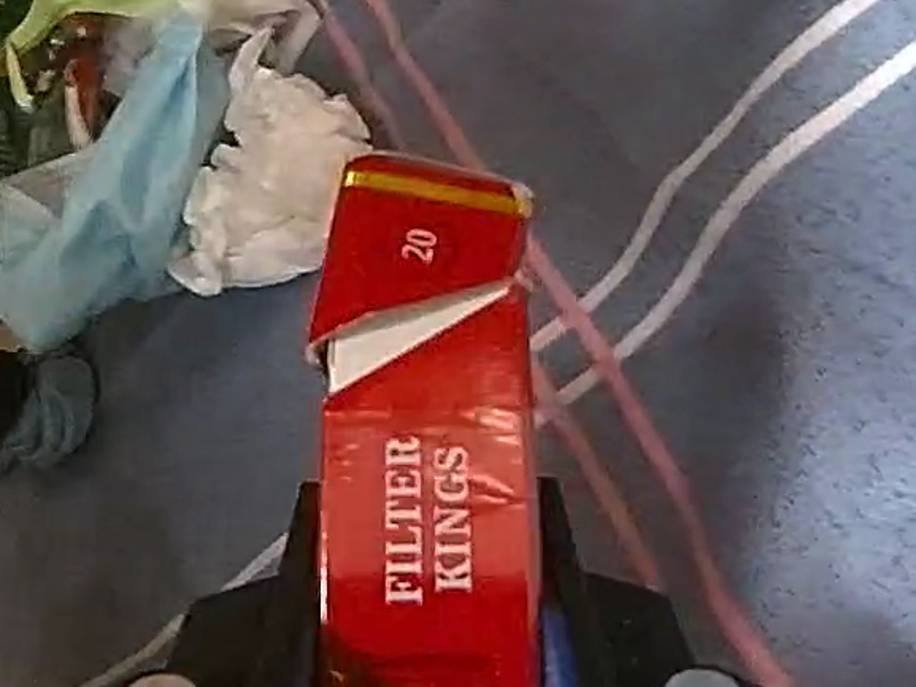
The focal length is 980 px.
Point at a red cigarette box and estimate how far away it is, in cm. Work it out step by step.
Pixel: (427, 513)
Opposite edges: (322, 569), (537, 566)
Size in the image = √((537 − 322)² + (569 − 566)²) = 215 px
True size ≈ 2.2 cm
Distance = focal length × true size ÷ size in the image = 980 × 2.2 ÷ 215 = 10.0 cm
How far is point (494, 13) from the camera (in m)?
0.227
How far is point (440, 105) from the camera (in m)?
0.232
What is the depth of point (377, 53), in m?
0.250
